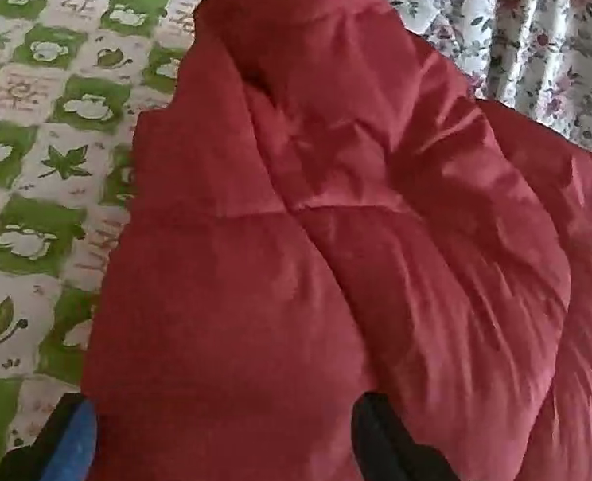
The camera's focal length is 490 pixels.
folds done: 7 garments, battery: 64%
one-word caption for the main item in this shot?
Jacket
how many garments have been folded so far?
7 garments have been folded so far.
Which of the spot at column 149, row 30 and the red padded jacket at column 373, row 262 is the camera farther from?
spot at column 149, row 30
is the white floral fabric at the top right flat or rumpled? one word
Rumpled
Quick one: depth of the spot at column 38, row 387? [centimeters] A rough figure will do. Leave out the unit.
16
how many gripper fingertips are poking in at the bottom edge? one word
Two
